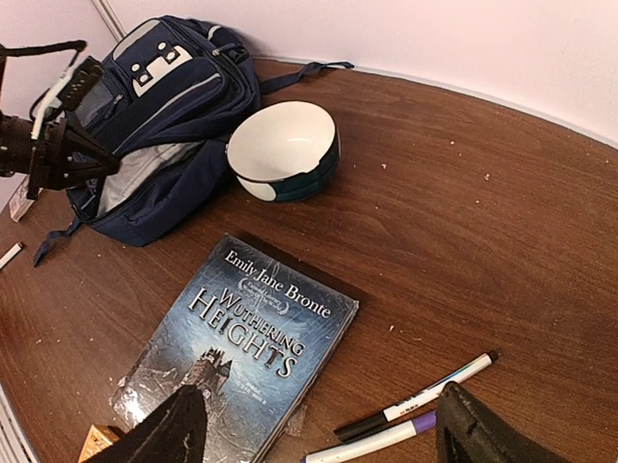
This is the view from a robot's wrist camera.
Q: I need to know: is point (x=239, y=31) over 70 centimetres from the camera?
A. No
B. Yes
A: A
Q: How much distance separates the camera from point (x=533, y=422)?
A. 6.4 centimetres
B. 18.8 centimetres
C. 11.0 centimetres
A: B
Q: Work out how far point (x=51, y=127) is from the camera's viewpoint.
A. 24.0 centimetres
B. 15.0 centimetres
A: A
